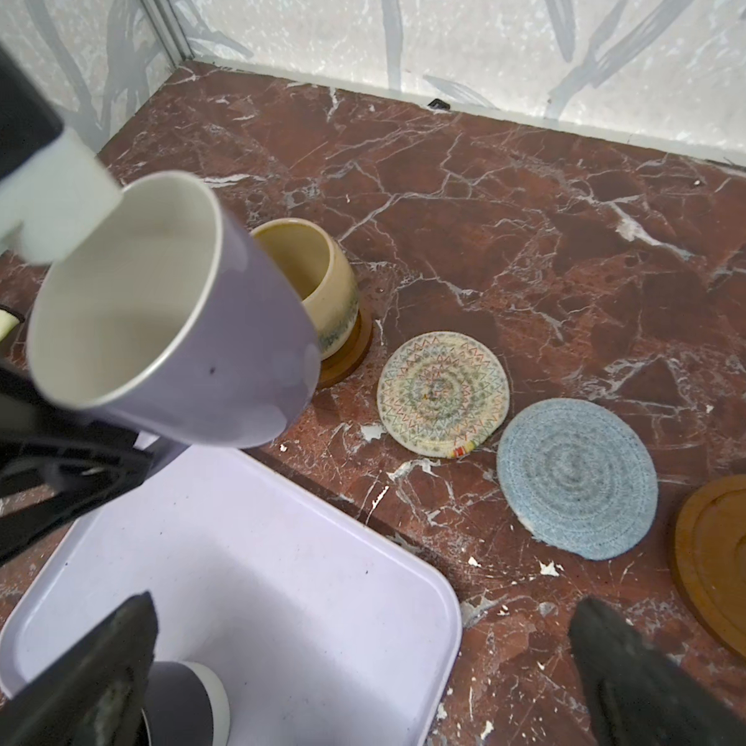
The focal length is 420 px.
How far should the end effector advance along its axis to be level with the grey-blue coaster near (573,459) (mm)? 189 mm
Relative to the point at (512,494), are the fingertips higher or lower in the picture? lower
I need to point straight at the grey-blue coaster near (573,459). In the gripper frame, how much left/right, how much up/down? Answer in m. right: 0.156 m; down: 0.101 m
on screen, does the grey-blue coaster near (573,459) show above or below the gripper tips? above
